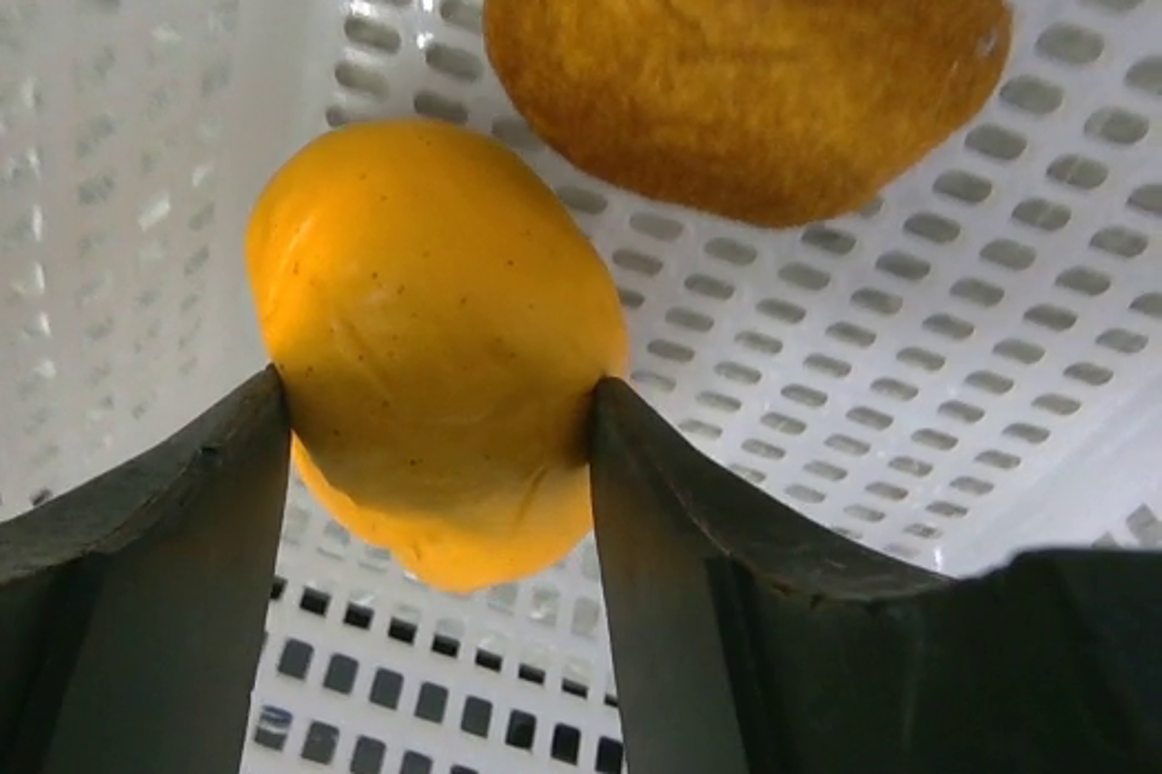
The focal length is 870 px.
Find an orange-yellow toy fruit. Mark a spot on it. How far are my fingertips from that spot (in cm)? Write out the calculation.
Where the fingertips would meet: pixel (438, 394), depth ≈ 14.9 cm
Orange-yellow toy fruit: pixel (440, 307), depth ≈ 13.1 cm
Forward = object depth − fingertip depth = 13.1 − 14.9 = -1.8 cm
Right of the fingertips ≈ 0.1 cm
Down from the fingertips ≈ -1.5 cm
Distance = √(forward² + right² + down²) = √((-1.8)² + 0.1² + (-1.5)²) = 2.3 cm
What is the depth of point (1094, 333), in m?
0.172
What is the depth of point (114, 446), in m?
0.180
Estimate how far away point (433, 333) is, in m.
0.131
